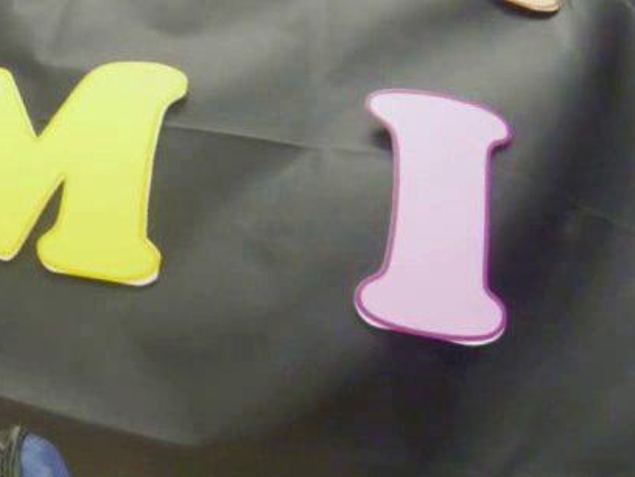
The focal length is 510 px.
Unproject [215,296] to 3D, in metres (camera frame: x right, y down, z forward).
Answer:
(-0.107, 0.069, 0.524)

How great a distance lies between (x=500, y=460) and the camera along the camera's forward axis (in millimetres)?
533

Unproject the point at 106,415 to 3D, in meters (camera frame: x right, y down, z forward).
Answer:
(-0.224, 0.215, 0.487)

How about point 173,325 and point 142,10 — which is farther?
point 142,10

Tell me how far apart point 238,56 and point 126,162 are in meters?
0.21

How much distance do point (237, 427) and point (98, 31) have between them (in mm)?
581

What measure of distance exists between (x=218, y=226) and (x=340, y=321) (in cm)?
16.6

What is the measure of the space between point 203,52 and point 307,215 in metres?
0.27

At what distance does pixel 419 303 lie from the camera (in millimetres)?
523

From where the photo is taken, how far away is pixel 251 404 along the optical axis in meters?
0.51

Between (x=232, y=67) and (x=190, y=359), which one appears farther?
(x=232, y=67)

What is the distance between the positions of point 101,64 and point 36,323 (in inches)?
14.91

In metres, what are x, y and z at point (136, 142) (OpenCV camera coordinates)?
(-0.192, -0.130, 0.559)

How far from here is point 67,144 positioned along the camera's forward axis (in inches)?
21.78

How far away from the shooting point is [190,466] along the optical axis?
0.50 m

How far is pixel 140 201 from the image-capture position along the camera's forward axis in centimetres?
54.3

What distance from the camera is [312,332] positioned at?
52.3cm

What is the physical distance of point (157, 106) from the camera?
572mm

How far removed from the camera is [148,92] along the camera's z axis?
57.6 centimetres

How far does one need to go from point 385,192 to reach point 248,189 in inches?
5.75

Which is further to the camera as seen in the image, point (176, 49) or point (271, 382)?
point (176, 49)
